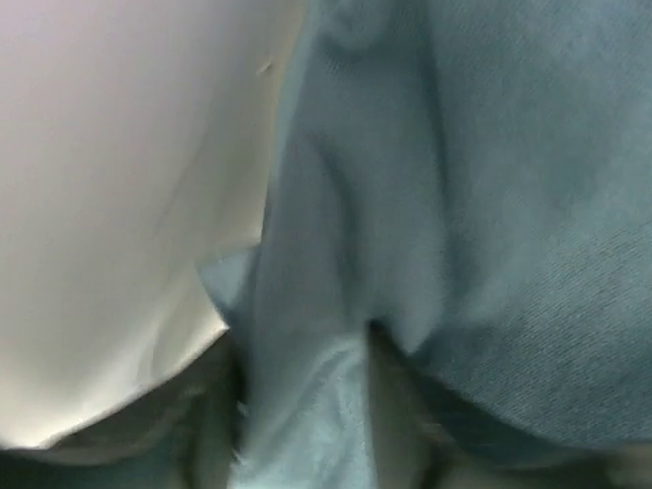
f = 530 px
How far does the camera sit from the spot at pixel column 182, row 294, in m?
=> 0.144 m.
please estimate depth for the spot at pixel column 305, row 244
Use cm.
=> 12.5 cm.
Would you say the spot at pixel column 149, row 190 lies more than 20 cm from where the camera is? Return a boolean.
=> False
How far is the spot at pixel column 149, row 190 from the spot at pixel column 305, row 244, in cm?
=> 3.8 cm.
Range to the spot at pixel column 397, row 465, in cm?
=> 8.7 cm.
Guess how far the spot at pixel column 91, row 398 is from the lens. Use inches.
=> 4.8 in.
